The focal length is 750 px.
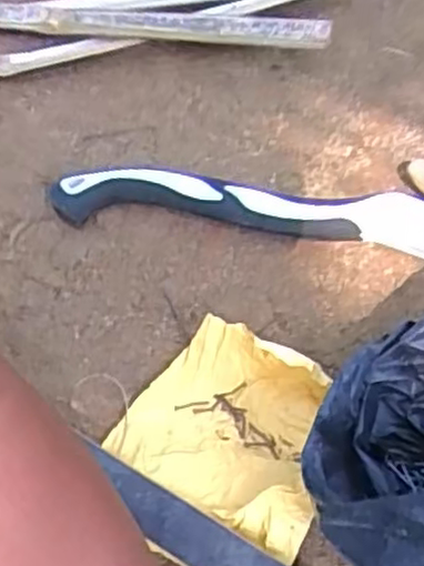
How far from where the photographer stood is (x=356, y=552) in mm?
367

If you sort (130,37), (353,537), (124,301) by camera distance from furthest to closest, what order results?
(130,37) > (124,301) > (353,537)

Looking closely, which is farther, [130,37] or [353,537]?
[130,37]

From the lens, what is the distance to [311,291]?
0.559m

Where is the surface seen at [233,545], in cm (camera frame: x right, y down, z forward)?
(1.2, 15.4, 42.6)

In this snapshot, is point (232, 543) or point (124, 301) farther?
point (124, 301)

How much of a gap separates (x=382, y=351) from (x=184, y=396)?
0.488 feet

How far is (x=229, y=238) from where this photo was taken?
1.992ft

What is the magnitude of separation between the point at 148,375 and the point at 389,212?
0.213 m

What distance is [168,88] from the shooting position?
74.4 centimetres

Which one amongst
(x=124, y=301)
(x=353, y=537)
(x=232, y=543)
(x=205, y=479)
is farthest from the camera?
(x=124, y=301)

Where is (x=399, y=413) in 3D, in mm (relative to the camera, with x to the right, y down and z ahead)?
(113, 79, 438)

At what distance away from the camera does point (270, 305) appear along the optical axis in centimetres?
55.8

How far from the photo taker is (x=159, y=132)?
2.297 ft

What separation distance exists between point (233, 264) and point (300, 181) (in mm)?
99

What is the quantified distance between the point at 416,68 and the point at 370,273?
26.6 centimetres

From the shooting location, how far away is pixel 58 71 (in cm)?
78.1

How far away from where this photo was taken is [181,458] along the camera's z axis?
0.484 meters

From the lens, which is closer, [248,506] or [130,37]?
[248,506]

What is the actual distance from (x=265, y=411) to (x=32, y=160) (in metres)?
0.333

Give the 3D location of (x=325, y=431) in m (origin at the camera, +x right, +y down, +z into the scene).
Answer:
(0.065, 0.085, 0.419)

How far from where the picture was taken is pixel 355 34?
0.736 meters

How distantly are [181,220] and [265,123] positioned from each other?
139mm
